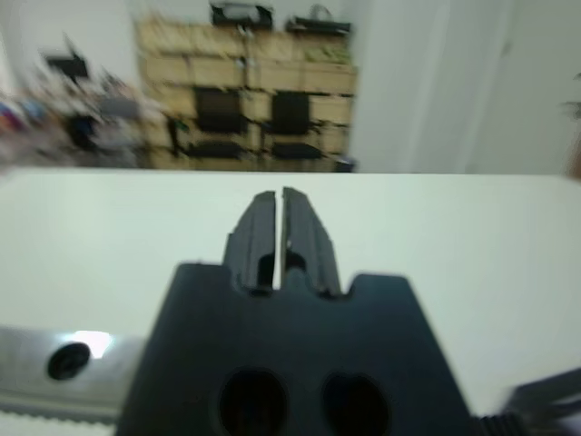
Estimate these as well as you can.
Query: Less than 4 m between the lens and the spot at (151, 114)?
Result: Yes
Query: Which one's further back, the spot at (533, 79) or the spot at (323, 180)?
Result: spot at (533, 79)
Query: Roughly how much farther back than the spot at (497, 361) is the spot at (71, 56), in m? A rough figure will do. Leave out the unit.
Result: 2.5
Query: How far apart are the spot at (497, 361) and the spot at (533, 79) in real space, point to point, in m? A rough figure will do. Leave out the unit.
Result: 3.1
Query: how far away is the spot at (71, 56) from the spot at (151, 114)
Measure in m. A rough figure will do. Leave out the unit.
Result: 1.3
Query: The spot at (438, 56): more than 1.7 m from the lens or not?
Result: Yes
